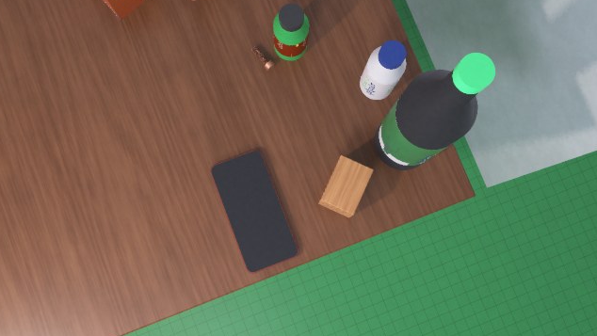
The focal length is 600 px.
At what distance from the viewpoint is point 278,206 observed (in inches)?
29.96

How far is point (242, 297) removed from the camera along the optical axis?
62.14 inches

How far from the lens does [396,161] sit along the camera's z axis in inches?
28.92

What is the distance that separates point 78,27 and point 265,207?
34.7 cm

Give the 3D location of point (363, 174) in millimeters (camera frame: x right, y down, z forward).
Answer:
(79, 8, 724)

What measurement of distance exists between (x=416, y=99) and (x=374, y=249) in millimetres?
1070

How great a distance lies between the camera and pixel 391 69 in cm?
68.8

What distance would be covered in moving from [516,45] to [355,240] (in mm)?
664

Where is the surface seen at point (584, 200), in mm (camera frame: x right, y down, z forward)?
(781, 88, 1640)

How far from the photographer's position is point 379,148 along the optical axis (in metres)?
0.76

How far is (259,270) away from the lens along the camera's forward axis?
749 mm

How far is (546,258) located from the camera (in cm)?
161.4

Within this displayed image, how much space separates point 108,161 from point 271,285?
35.11 inches

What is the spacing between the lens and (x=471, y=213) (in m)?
1.63
